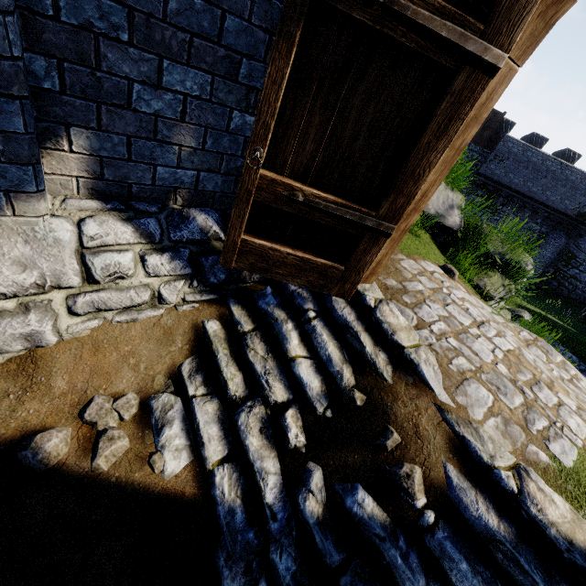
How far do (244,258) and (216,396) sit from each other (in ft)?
4.28

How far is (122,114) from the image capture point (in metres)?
2.12

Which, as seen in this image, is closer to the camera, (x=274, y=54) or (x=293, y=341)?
(x=274, y=54)

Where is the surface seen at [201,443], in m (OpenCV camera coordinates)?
(-0.75, 1.23, 2.40)

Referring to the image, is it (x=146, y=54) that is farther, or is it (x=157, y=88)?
(x=157, y=88)

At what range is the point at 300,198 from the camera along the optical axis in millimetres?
2289

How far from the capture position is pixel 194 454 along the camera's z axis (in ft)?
7.95

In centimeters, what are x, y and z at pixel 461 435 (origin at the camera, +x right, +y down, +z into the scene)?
(136, 114, 236)

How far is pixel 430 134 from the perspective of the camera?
79.2 inches

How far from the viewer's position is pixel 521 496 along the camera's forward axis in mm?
2092

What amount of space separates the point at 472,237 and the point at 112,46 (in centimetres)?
717

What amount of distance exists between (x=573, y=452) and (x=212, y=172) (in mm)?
4124

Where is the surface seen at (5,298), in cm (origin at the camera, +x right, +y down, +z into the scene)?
(-199, 3, 202)

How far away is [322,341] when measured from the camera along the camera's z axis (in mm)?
2926

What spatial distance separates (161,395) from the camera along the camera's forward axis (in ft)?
8.38

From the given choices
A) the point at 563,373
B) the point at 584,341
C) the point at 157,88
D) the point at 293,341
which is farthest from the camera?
the point at 584,341

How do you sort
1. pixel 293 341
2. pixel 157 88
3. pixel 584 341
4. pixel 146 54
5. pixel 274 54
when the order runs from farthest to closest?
pixel 584 341
pixel 293 341
pixel 157 88
pixel 146 54
pixel 274 54

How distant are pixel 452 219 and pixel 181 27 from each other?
6.17 meters

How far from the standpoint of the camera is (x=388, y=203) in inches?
91.7

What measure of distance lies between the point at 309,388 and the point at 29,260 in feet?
7.76

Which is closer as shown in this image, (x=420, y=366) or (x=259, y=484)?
(x=259, y=484)

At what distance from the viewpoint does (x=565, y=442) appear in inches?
105

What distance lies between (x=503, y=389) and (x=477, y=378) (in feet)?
0.91
